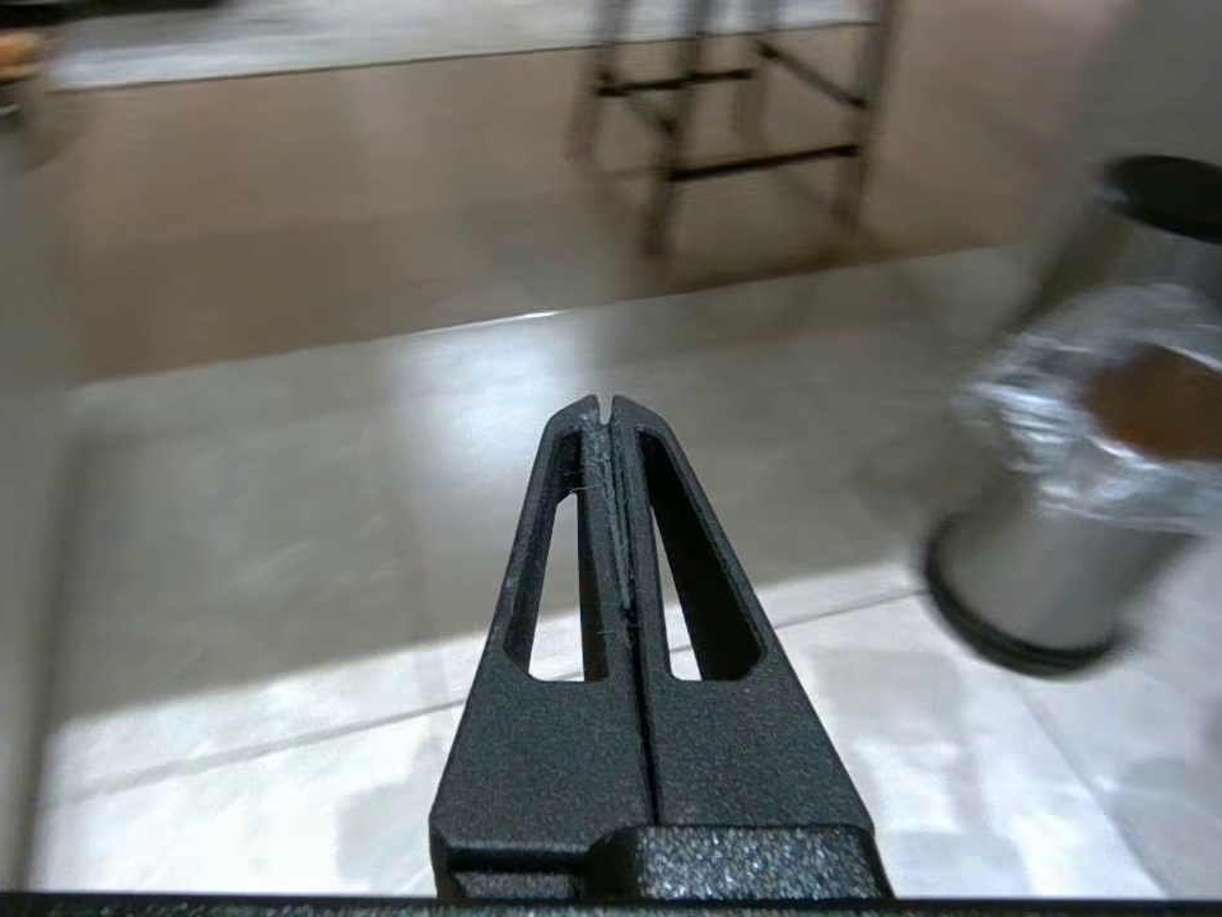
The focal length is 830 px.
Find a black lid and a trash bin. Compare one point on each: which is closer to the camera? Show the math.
Black lid: at (1175, 192), depth ≈ 101.6 cm
Trash bin: at (1136, 485), depth ≈ 68.7 cm
Depths: 68.7 < 101.6
Closer to the camera: trash bin
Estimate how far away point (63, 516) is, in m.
1.05
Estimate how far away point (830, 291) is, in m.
1.43
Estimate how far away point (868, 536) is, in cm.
105.6
